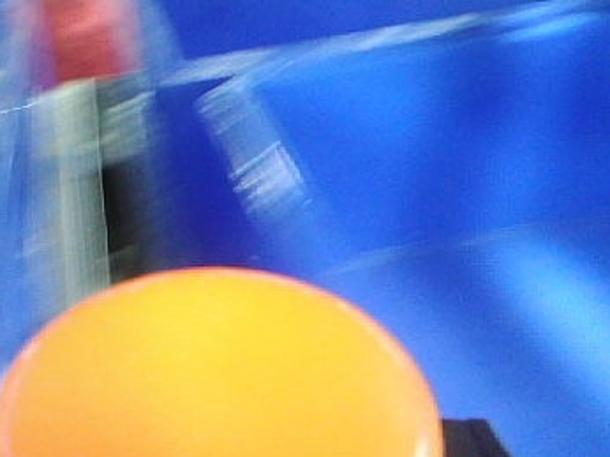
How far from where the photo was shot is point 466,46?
601 mm

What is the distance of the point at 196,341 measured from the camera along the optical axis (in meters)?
0.098

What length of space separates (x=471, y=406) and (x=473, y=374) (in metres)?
0.027

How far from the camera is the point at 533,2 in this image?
70.8 centimetres

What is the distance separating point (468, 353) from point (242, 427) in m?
0.501

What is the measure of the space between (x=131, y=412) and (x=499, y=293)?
0.556 meters

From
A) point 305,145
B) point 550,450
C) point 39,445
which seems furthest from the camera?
point 305,145

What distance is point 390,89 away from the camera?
0.595 m

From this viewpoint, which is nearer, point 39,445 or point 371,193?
point 39,445

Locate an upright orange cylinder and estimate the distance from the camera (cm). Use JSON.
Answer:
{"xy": [212, 427], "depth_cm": 8.7}

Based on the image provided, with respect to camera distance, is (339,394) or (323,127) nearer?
(339,394)

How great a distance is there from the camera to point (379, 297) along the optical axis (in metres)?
0.625

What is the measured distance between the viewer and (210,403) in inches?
3.54

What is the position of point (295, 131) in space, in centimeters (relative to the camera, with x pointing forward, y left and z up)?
(58.1, 0.7, 6.4)

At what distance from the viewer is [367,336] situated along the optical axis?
10.1 centimetres

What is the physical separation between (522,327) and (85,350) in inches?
20.70

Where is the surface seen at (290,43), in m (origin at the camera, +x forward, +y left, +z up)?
(1.000, 0.018, 0.211)

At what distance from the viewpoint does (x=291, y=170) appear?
596 millimetres
